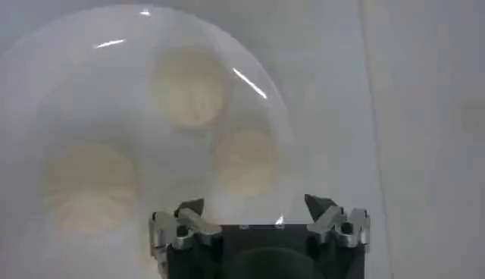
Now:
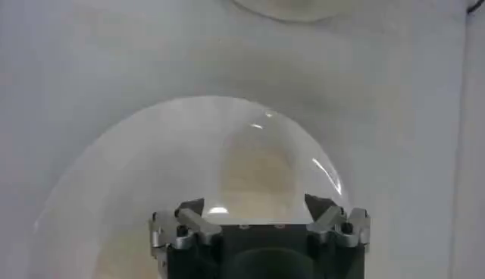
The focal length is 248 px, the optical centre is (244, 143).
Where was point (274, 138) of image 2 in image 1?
[195, 44]
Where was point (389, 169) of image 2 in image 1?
[309, 67]
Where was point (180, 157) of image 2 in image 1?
[105, 74]
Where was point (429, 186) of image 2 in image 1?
[346, 78]
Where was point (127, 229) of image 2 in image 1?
[65, 153]
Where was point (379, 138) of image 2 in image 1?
[295, 40]
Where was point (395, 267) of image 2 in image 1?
[331, 151]
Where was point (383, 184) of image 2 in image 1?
[307, 81]
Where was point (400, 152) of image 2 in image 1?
[316, 51]
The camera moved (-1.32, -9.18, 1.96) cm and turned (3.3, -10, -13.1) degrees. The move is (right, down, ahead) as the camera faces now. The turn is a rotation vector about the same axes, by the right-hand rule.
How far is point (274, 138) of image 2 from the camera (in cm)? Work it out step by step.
Same point in image 1: (195, 44)
Lens distortion: small
Without the rotation = (195, 44) rotated by (-3.3, 10, 13.1) degrees = (260, 58)
Disparity in y = 58 − 138 = -80 px
Pixels from centre = 58 − 143 = -85 px
Depth = (focal length × move down − pixels from centre × move ahead) / disparity = (248 × (-9.18) − (-85) × 1.96) / (-80) = (-2276.64 − (-166.6)) / (-80) = -2110.04 / (-80) = 26.4 cm
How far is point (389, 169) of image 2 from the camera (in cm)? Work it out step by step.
Same point in image 1: (309, 67)
Lens distortion: small
Without the rotation = (309, 67) rotated by (-3.3, 10, 13.1) degrees = (372, 100)
Disparity in y = 100 − 169 = -69 px
Pixels from centre = 100 − 143 = -43 px
Depth = (focal length × move down − pixels from centre × move ahead) / disparity = (248 × (-9.18) − (-43) × 1.96) / (-69) = (-2276.64 − (-84.28)) / (-69) = -2192.36 / (-69) = 31.8 cm
